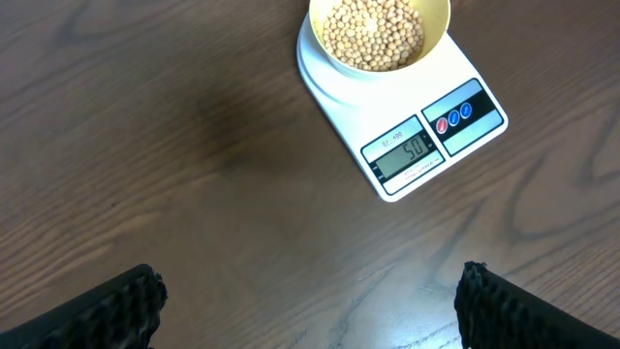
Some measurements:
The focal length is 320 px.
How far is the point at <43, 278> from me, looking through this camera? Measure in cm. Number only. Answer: 32.3
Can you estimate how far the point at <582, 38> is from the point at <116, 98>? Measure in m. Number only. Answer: 0.522
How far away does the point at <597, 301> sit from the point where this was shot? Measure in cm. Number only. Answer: 29.6
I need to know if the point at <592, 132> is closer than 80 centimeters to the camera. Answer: Yep.
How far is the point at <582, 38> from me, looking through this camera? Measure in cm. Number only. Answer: 34.1
